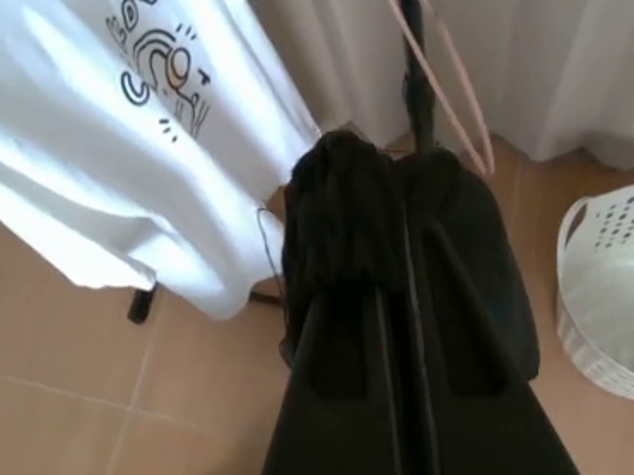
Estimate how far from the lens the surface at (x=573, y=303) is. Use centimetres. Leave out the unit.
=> 121.3
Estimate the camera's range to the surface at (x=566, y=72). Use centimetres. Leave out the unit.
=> 101.6
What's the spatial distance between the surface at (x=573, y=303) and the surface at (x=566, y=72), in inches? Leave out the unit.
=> 20.0
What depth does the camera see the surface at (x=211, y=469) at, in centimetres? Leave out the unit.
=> 127.1
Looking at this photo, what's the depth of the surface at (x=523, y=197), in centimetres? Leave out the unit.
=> 134.5
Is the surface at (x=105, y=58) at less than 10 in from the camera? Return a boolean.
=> false
